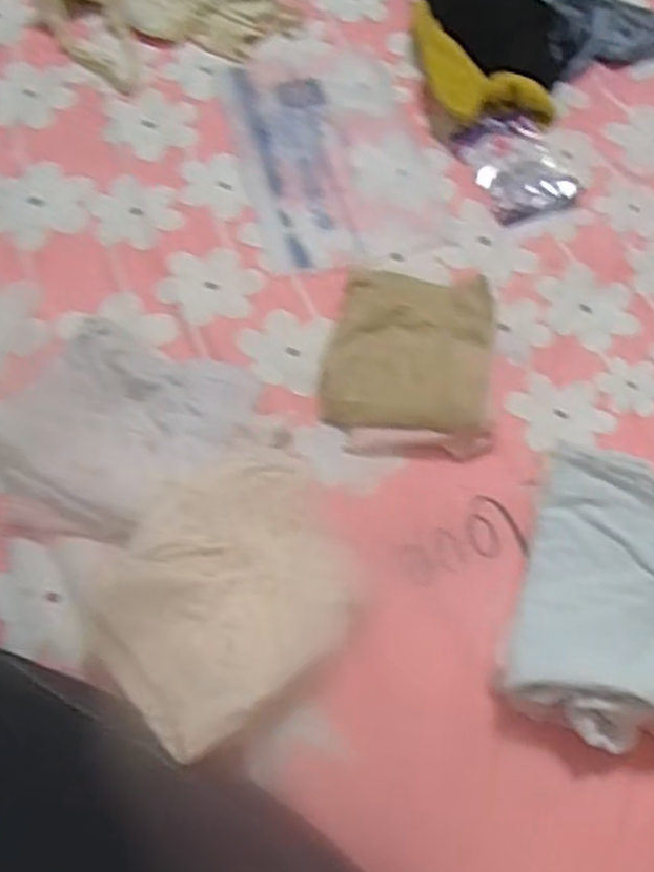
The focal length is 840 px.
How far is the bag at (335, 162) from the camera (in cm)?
73.5
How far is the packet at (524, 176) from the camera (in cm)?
73.0
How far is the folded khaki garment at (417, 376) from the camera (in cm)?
61.2
